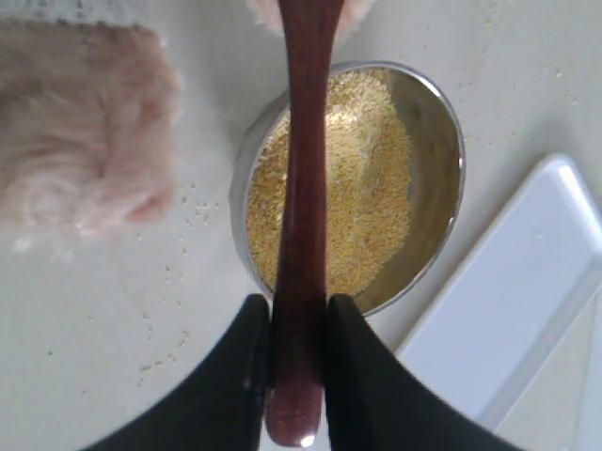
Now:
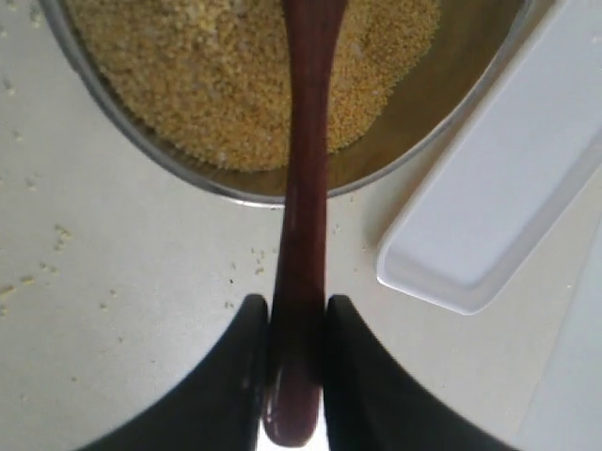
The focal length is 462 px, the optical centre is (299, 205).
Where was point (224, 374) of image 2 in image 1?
on the gripper
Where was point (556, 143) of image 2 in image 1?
[525, 310]
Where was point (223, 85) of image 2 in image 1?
hidden
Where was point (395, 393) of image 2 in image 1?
on the gripper
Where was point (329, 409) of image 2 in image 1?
on the gripper
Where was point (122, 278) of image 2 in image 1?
hidden
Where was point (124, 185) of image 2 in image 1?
[224, 308]
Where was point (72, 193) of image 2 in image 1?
[197, 310]
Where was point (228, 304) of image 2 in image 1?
hidden
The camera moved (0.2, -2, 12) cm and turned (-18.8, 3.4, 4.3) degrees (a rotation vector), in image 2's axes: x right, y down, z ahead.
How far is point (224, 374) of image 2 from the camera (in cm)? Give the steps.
Match in image 1: it moves with the camera, so can't triangulate
Depth: about 7.9 cm
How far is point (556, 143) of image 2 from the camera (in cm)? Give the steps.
Match in image 1: (525, 310)
Lens distortion: small
With the camera's turn undone = (525, 310) rotated by (18.8, -3.4, -4.3) degrees = (490, 140)
Parallax in x = 490 - 556 = -66 px
Pixels from centre = 490 - 299 = 191 px
Depth = (focal length * move right - pixels from centre * move ahead) / parallax = (462 * 0.2 - 191 * 12) / (-66) = (92.4 - 2292) / (-66) = -2199.6 / (-66) = 33.3 cm
